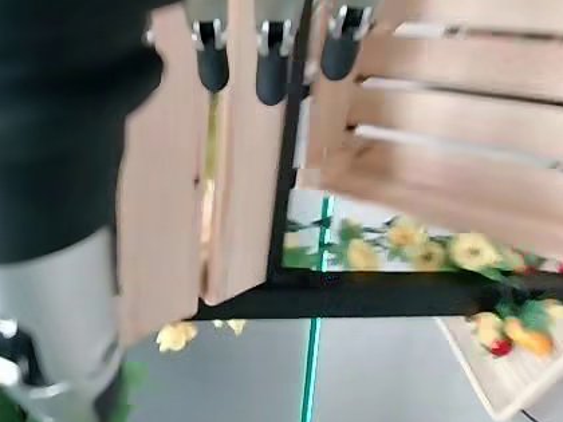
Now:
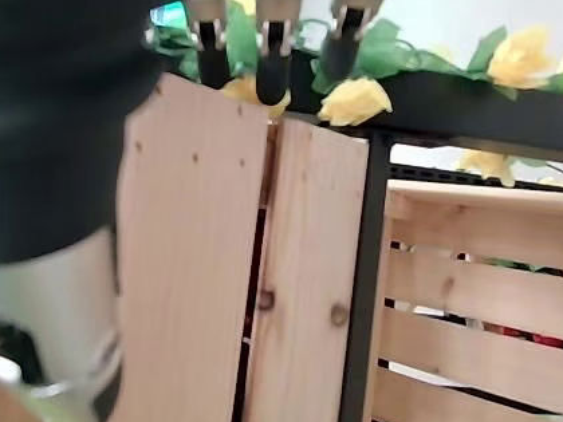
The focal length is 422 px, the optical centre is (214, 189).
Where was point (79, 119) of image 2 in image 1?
on the gripper
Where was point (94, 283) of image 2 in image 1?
on the gripper
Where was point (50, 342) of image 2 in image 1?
on the gripper
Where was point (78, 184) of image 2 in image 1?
on the gripper
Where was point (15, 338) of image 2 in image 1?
on the gripper
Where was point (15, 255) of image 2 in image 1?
on the gripper
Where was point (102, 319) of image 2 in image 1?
on the gripper
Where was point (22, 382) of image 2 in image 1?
on the gripper
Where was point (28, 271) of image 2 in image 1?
on the gripper
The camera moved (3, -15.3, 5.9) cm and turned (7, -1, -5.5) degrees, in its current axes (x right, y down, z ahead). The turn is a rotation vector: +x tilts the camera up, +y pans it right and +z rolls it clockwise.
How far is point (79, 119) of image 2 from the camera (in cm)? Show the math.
Match in image 1: it moves with the camera, so can't triangulate
Estimated depth ≈ 5.4 cm
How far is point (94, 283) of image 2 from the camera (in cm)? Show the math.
Match in image 1: it moves with the camera, so can't triangulate
Estimated depth ≈ 7.1 cm
